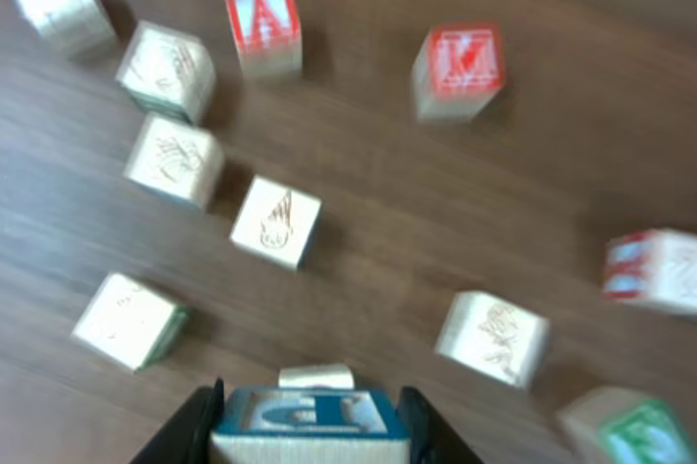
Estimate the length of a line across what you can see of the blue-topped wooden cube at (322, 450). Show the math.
Physical size ≈ 2.8 cm
Opposite edges: (211, 450), (408, 450)
Apparent size = 408 − 211 = 197 px
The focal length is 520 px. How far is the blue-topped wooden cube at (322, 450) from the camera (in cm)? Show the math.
Distance = focal length × physical size / apparent size = 520 × 2.8 / 197 = 7.4 cm
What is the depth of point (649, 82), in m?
0.268
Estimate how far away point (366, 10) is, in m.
0.272
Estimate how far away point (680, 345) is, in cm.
24.6
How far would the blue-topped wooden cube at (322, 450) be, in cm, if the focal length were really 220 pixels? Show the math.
Distance = focal length × physical size / apparent size = 220 × 2.8 / 197 = 3.1 cm
